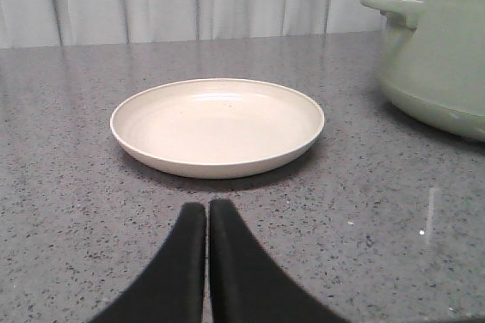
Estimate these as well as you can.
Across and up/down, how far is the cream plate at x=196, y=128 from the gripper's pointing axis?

Left by 0.4 centimetres, down by 8.8 centimetres.

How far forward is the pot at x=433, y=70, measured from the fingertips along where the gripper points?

About 25.6 centimetres.

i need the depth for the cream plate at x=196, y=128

About 42.0 centimetres.

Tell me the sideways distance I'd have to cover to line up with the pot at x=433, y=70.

Right by 20.1 centimetres.

